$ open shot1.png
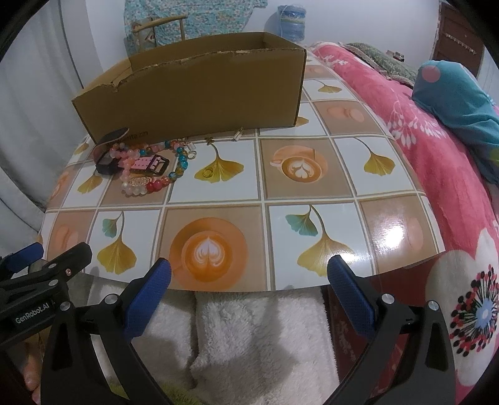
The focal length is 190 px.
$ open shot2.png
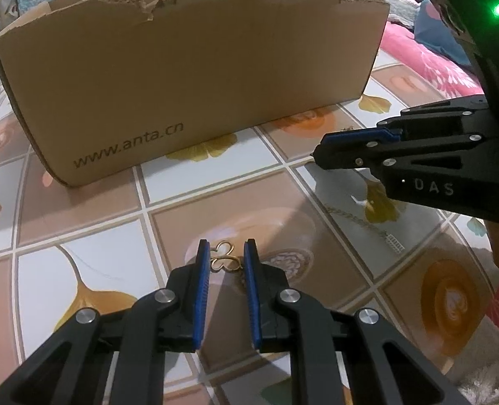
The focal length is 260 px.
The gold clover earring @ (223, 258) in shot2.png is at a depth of 13 centimeters.
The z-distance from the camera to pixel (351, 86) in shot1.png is 34 centimeters.
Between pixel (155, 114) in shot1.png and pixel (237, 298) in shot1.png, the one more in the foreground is pixel (237, 298) in shot1.png.
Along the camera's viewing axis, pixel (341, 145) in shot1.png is 20 centimeters out.
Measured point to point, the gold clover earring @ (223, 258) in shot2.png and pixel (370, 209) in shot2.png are 10 centimeters apart.
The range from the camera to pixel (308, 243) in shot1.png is 15 centimeters.
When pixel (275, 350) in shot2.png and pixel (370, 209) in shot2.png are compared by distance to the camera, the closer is pixel (275, 350) in shot2.png.
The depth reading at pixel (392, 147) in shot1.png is 19 centimeters.
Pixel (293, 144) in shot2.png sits 19 centimeters from the camera.
